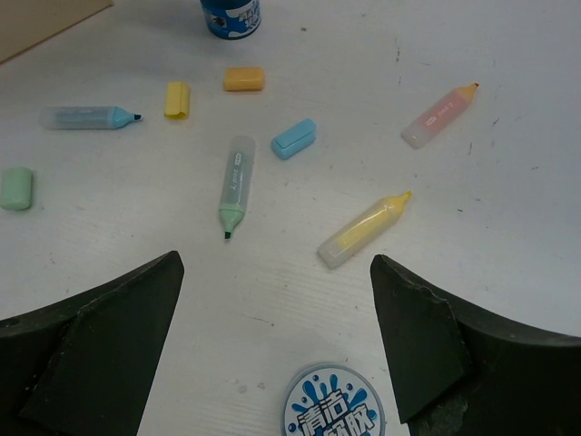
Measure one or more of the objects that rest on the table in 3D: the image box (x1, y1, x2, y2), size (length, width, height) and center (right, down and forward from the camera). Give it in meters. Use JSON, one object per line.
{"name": "blue container", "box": [271, 118, 316, 160], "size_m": [0.046, 0.022, 0.016], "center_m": [0.005, -0.075, 0.351]}
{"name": "yellow marker cap", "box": [164, 82, 191, 120], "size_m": [0.041, 0.023, 0.016], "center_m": [-0.116, -0.118, 0.369]}
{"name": "yellow marker", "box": [223, 67, 265, 92], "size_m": [0.043, 0.019, 0.017], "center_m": [-0.048, -0.143, 0.377]}

